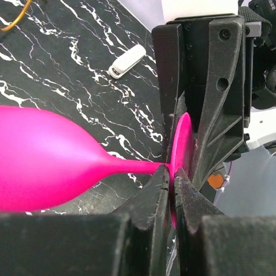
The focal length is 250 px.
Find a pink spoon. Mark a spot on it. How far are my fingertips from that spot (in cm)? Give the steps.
Where the fingertips would meet: pixel (171, 170), depth: about 14.9 cm
Pink spoon: pixel (4, 158), depth: about 14.7 cm
Forward = object depth - fingertip depth = 14.7 - 14.9 = -0.2 cm
Right of the fingertips: about -9.9 cm
Down from the fingertips: about -0.7 cm
Straight-line distance = sqrt(forward^2 + right^2 + down^2) = sqrt((-0.2)^2 + (-9.9)^2 + (-0.7)^2) = 9.9 cm
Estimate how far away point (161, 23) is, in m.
0.685
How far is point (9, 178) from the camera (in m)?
0.147
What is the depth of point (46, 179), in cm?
15.4
